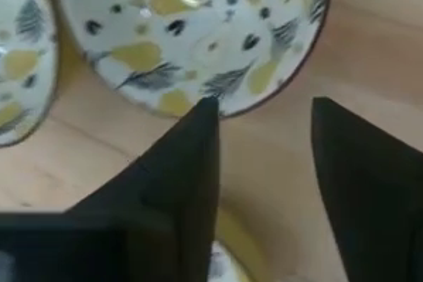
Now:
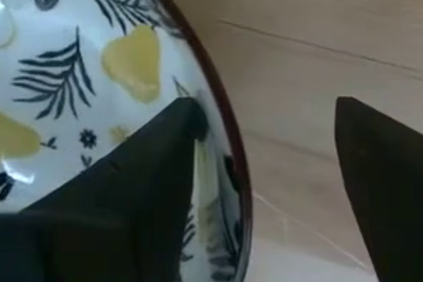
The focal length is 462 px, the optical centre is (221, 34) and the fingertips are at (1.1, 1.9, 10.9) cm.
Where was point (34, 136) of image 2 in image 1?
out of view
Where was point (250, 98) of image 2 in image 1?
out of view
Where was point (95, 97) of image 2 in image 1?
out of view
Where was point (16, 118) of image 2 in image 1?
out of view
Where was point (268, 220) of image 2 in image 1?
[338, 64]
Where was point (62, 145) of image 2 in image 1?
[215, 4]
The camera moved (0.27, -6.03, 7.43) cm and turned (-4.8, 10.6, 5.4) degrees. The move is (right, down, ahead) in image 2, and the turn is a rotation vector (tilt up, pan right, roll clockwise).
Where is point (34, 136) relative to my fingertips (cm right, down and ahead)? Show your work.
Same point in image 1: out of view, so can't triangulate
Estimated depth: about 13.5 cm
Right of the camera = (x - centre x) * depth / focal length = (34 - 221) * 13.5 / 462 = -5.5 cm
Down from the camera = (y - centre y) * depth / focal length = (136 - 34) * 13.5 / 462 = 3.0 cm
Offset = (right, down, depth) - fingertips = (-5.5, 3.0, 13.5) - (1.1, 1.9, 10.9) = (-6.6, 1.1, 2.6) cm
Between the fingers? no
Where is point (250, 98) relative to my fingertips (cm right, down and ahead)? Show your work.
Same point in image 1: out of view, so can't triangulate
Estimated depth: about 12.4 cm
Right of the camera = (x - centre x) * depth / focal length = (250 - 221) * 12.4 / 462 = 0.8 cm
Down from the camera = (y - centre y) * depth / focal length = (98 - 34) * 12.4 / 462 = 1.7 cm
Offset = (right, down, depth) - fingertips = (0.8, 1.7, 12.4) - (1.1, 1.9, 10.9) = (-0.3, -0.2, 1.5) cm
Between the fingers? maybe
